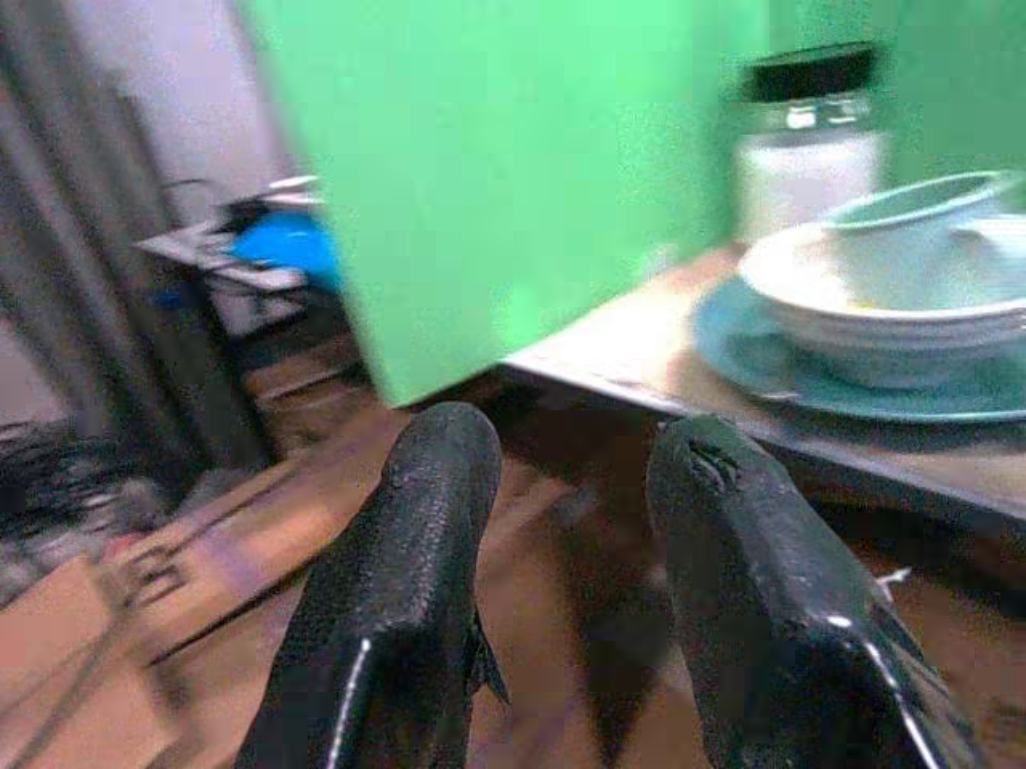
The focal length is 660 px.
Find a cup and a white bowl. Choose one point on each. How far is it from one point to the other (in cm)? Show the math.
Cup: pixel (938, 244), depth ≈ 30.0 cm
White bowl: pixel (877, 348), depth ≈ 30.1 cm
Difference across the image ≈ 5.6 cm
Depth difference = 30.1 - 30.0 = 0.1 cm
Total distance = sqrt(difference across the image^2 + depth difference^2) = sqrt(5.6^2 + 0.1^2) = 5.6 cm
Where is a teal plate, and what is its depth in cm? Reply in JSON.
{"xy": [739, 340], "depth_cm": 38.2}
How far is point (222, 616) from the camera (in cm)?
55.6
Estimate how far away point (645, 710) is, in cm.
86.5
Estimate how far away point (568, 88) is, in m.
0.436
